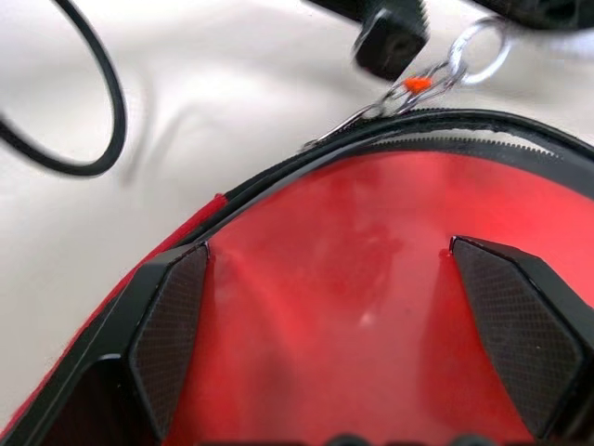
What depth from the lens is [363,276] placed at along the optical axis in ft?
0.335

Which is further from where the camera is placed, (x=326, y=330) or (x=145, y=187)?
(x=145, y=187)

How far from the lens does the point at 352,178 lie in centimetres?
11.6

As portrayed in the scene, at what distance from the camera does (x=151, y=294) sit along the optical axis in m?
0.068

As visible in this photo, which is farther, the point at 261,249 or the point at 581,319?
the point at 261,249

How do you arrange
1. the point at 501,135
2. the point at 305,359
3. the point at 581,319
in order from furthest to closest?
1. the point at 501,135
2. the point at 305,359
3. the point at 581,319

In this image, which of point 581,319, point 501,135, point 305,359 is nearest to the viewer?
point 581,319

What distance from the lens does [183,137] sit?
0.513 ft

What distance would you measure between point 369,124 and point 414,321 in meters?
0.064

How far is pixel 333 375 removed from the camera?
8.9 centimetres

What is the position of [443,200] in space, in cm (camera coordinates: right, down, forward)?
(4.7, -0.7, 11.4)

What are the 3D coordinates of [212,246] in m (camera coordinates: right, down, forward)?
(-0.022, 0.007, 0.104)

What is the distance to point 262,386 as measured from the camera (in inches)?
3.38

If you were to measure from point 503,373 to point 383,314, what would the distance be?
30 mm

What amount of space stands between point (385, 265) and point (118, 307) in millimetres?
69

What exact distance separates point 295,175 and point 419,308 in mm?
54

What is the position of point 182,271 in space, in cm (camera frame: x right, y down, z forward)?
(-2.4, 1.1, 8.2)

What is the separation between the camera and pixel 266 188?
11.5 cm

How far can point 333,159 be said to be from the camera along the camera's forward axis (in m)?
0.119

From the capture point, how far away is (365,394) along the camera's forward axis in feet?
0.284

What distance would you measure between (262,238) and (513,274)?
63 millimetres

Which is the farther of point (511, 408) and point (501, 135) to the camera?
point (501, 135)

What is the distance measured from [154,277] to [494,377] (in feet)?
0.261
